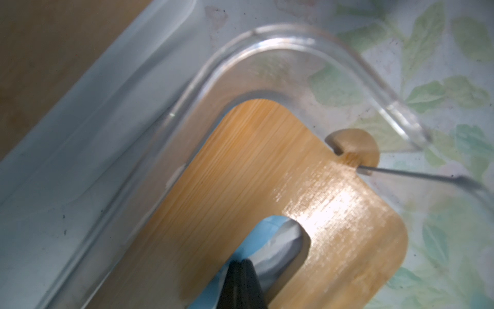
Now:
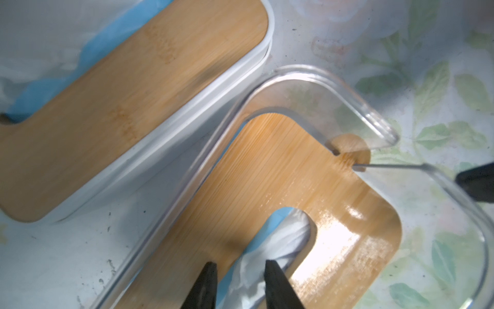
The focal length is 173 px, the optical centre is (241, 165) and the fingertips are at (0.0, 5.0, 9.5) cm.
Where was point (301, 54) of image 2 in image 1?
[263, 10]
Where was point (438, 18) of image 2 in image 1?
out of view
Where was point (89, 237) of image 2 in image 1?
[46, 242]
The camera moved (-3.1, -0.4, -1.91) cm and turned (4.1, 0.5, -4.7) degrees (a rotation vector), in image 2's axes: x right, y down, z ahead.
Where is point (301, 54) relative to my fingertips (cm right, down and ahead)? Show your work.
Same point in image 1: (263, 10)
Lens distortion: small
Without the rotation = (263, 10) rotated by (-4.1, -0.5, 4.7) degrees = (272, 33)
Parallax in x = 272 - 301 = -29 px
Pixels from centre = 272 - 241 = 31 px
Depth = (focal length * move right - pixels from centre * move ahead) / parallax = (173 * (-3.1) - 31 * (-1.91)) / (-29) = (-536.3 - (-59.21)) / (-29) = -477.09 / (-29) = 16.5 cm
Right of the camera ~ 5.7 cm
Down from the camera ~ -9.9 cm
From the fingertips = (right, down, depth) - fingertips = (5.7, -9.9, 16.5) - (0.0, 5.0, 9.5) = (5.7, -14.9, 7.0) cm
If I closed now, would that point be between the fingertips? no
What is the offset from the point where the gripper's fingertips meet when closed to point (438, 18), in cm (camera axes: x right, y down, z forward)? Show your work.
Same point in image 1: out of view, so can't triangulate
Depth ~ 16.6 cm
Right of the camera ~ 18.7 cm
Down from the camera ~ -13.1 cm
From the fingertips = (right, down, depth) - fingertips = (18.7, -13.1, 16.6) - (0.0, 5.0, 9.5) = (18.7, -18.1, 7.1) cm
If I closed now, would that point be between the fingertips? no
